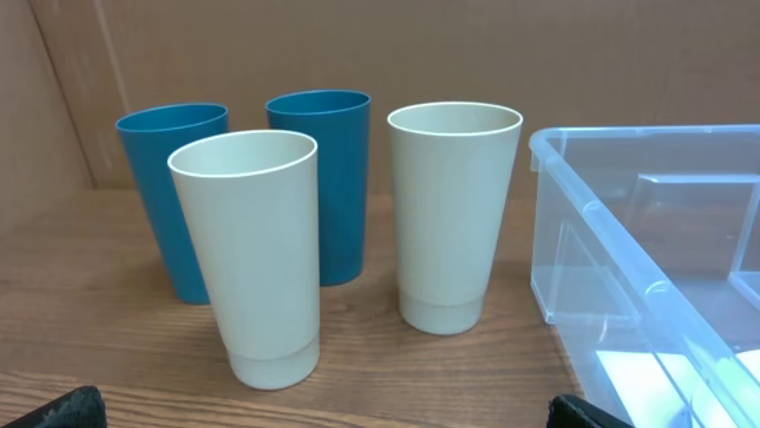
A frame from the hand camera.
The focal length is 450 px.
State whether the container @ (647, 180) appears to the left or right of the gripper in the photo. right
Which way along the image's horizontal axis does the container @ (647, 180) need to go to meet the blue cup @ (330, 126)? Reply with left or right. left
